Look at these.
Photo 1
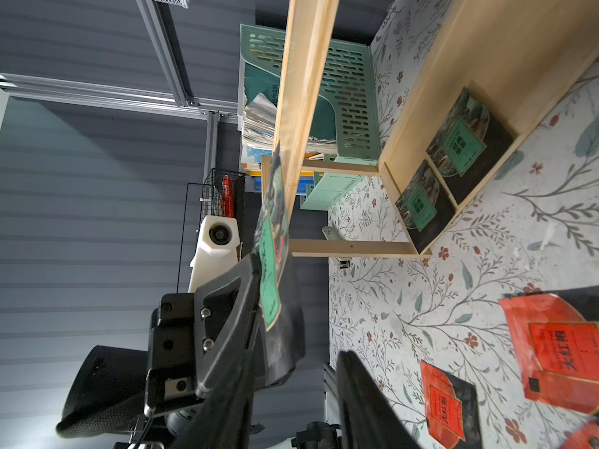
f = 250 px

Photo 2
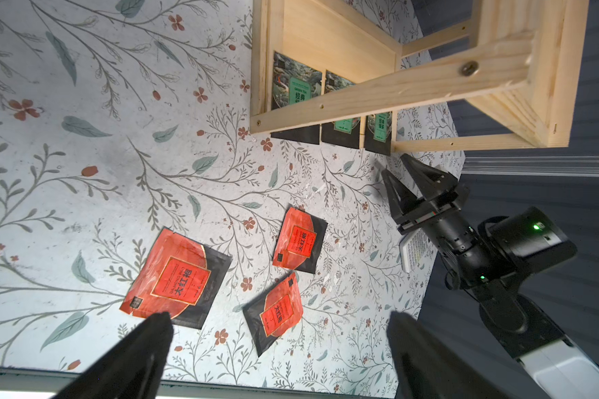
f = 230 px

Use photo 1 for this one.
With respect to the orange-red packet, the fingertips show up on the left side of the frame.
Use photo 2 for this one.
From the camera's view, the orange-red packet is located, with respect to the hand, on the left.
